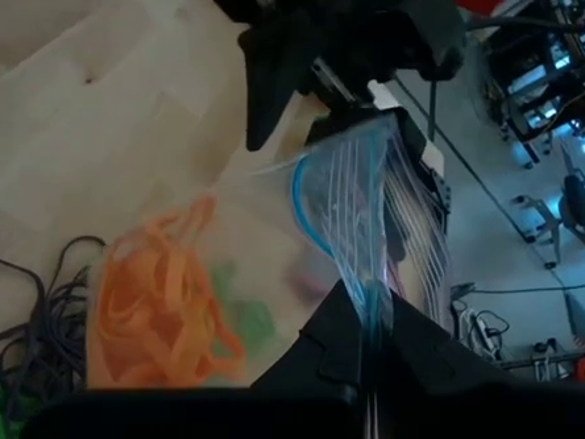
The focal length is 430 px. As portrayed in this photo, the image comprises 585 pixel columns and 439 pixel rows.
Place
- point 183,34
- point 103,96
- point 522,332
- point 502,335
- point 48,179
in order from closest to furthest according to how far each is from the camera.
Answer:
1. point 48,179
2. point 103,96
3. point 183,34
4. point 502,335
5. point 522,332

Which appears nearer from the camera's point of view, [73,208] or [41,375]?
[41,375]

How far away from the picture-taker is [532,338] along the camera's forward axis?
2901 mm

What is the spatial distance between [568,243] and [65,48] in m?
4.544

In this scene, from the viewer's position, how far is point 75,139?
334mm

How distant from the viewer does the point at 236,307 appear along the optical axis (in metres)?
0.380

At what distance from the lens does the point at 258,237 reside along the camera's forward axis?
428 mm

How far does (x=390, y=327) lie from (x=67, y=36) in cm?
39.1

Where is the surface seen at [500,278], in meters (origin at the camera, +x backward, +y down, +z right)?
(-2.888, 0.414, 1.449)

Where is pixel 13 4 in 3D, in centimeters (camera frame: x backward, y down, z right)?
(-34.0, -16.5, -21.4)

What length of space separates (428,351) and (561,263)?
4384 millimetres

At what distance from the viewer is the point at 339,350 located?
0.066m

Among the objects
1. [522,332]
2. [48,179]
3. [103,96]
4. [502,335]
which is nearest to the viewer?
[48,179]

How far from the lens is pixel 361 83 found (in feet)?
0.987

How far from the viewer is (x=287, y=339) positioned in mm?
407

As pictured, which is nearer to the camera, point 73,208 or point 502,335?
point 73,208

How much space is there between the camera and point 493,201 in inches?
131.47

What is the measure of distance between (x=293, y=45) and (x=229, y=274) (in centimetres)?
21.2

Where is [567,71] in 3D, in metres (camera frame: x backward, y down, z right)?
(-3.766, -1.362, 2.535)

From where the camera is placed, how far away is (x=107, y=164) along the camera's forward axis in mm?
345

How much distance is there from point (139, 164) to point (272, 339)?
0.193 m

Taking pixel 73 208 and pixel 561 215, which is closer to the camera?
pixel 73 208
